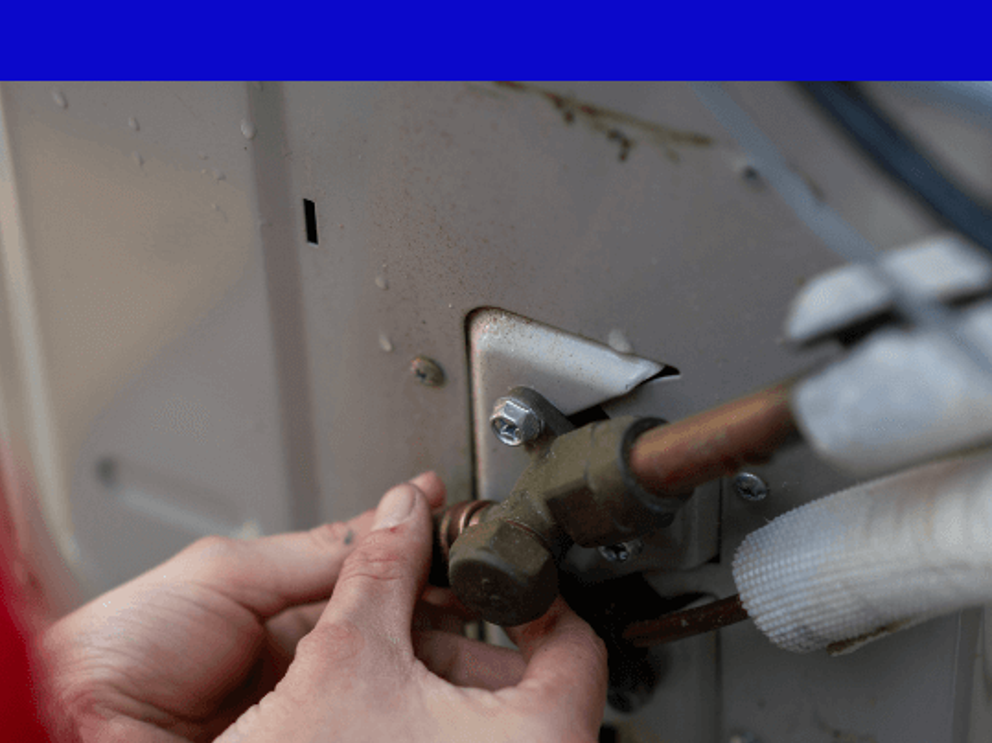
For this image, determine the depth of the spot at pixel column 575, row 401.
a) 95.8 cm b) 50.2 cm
b) 50.2 cm
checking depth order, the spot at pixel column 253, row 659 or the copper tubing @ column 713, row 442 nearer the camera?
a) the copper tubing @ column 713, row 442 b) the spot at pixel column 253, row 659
a) the copper tubing @ column 713, row 442
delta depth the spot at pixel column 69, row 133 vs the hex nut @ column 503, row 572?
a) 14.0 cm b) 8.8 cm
b) 8.8 cm
